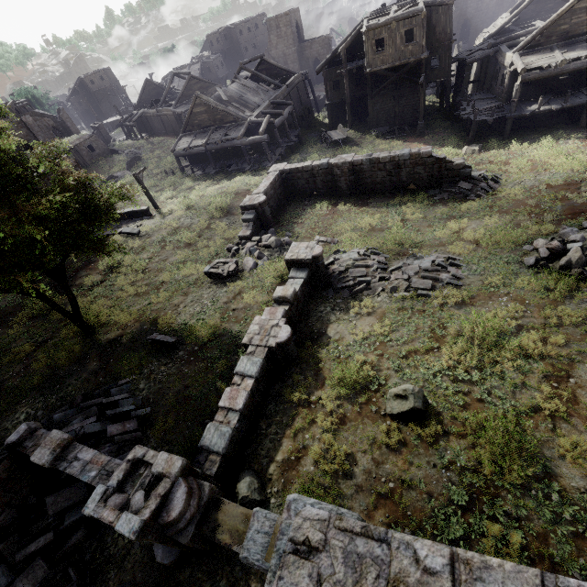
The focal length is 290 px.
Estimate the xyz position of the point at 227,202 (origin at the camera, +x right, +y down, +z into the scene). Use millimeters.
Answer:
(-5268, -7229, 23250)

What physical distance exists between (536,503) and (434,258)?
9.15 meters

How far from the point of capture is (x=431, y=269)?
12.2 metres

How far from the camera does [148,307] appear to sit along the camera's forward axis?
15125mm

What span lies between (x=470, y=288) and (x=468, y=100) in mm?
22588

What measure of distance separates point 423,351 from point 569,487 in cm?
434

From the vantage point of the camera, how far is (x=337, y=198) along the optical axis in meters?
21.0

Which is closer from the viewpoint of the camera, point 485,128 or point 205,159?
point 485,128

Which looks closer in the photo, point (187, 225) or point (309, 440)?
point (309, 440)

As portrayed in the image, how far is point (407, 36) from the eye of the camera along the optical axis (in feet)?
102

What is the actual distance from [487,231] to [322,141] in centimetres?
2230

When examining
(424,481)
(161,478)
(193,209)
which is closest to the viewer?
(161,478)

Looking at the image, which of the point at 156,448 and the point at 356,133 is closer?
the point at 156,448

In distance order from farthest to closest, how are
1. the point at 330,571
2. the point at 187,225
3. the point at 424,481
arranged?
the point at 187,225 → the point at 424,481 → the point at 330,571

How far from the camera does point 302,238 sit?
1750 cm

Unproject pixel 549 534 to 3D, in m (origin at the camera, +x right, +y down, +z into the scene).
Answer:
(4.62, 4.34, 5.29)

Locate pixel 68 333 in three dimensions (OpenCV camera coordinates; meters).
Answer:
(-11.40, 2.02, 14.86)

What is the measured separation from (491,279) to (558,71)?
19865 mm

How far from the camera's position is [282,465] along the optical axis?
26.1 feet

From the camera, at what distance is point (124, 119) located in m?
47.2

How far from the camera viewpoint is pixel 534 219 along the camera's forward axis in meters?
13.5

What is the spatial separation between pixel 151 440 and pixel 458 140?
29919 millimetres

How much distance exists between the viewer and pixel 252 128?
28.7 m
